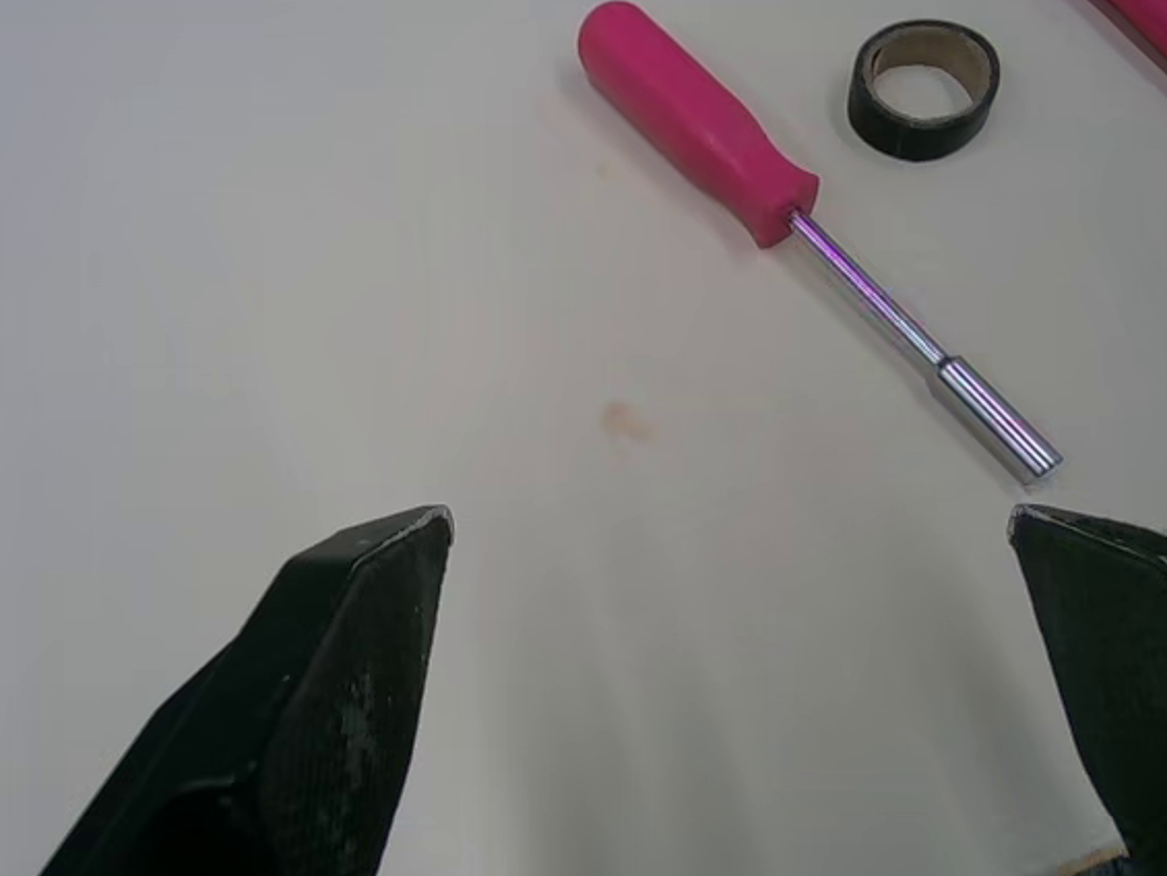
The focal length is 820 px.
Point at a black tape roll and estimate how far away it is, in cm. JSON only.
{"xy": [938, 44], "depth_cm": 23.1}
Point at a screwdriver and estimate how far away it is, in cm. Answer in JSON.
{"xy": [635, 65], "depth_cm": 21.7}
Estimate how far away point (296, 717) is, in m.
0.060
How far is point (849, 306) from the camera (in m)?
0.205
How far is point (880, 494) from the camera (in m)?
0.185
